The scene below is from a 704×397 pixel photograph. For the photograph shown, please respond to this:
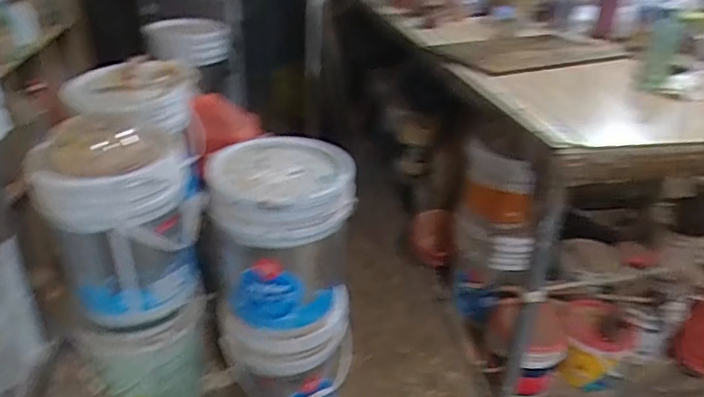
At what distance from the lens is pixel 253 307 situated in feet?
4.05

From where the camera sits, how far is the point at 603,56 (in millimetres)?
1572

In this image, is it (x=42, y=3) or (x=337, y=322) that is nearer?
(x=337, y=322)

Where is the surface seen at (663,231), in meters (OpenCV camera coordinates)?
(1.094, 0.117, 1.959)

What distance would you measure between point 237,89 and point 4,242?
1.55 m

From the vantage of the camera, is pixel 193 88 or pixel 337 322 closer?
pixel 337 322

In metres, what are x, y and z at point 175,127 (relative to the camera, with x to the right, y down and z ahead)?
(-0.506, -0.203, 1.599)

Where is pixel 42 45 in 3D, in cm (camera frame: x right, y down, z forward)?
(-114.0, -56.6, 205.7)

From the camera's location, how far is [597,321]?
1.56 m

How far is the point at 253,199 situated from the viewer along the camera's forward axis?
43.27 inches

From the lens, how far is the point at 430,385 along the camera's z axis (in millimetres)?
1652

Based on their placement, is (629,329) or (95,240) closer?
(95,240)

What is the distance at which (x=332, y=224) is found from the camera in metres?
1.14

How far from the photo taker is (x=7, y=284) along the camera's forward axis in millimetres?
1378

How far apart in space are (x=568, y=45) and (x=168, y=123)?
4.301 feet

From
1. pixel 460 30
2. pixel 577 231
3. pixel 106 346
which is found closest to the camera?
pixel 106 346

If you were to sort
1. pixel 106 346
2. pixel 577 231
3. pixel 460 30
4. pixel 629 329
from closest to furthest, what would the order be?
pixel 106 346 < pixel 629 329 < pixel 460 30 < pixel 577 231

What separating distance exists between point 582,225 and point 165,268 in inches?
61.36

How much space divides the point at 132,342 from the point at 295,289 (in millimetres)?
432

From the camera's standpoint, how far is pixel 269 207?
1.10 meters

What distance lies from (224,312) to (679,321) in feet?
4.20

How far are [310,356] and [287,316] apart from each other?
5.44 inches

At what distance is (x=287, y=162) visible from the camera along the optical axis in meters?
1.25
